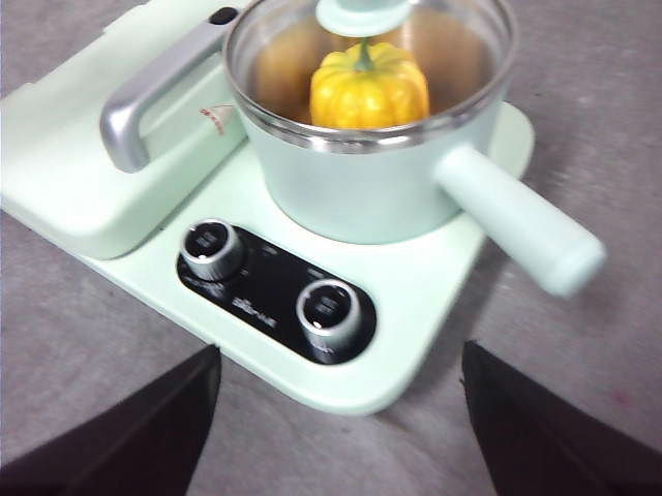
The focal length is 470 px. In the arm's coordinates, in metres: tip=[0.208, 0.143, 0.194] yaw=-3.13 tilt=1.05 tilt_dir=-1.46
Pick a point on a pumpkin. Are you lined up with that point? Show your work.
Pumpkin: pixel (368, 85)
Where the gripper would land if lowered vertically: (387, 493)
Gap right in the image: about 0.008 m (measured in the arm's xy plane; from this camera angle, the point appears left of the landing spot)
Gap up in the image: about 0.207 m
Image right, in the arm's axes = (cos(yaw), sin(yaw)) = (cos(-3.13), sin(-3.13)) = (-1.000, -0.012)
Image up, in the arm's axes = (-sin(yaw), cos(yaw)) = (0.012, -1.000)
Move = gap right * image right + gap up * image up = 0.008 * (-1.000, -0.012) + 0.207 * (0.012, -1.000) = (-0.006, -0.207) m
Goal = tip + move = (0.208, 0.143) + (-0.006, -0.207) = (0.202, -0.064) m
Length of the move = sqrt((-0.006)^2 + (-0.207)^2) = 0.207 m
Lined up (within 0.02 m)? 0.207 >= 0.02, so no
